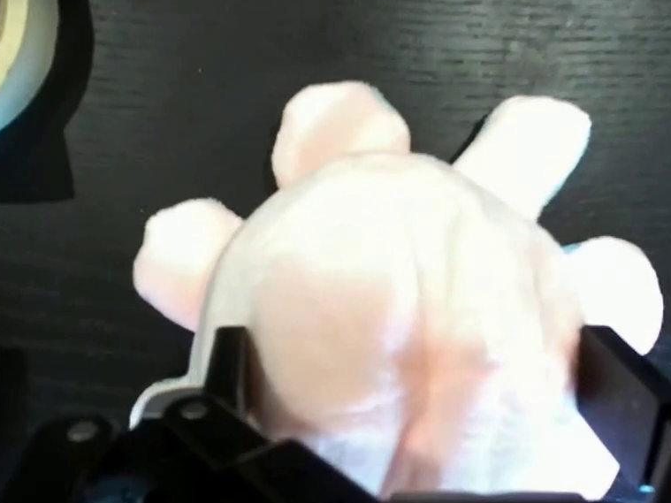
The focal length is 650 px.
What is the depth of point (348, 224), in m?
0.159
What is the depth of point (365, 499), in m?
0.088
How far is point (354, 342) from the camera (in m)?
0.151
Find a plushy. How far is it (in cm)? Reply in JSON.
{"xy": [362, 237], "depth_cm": 15.7}
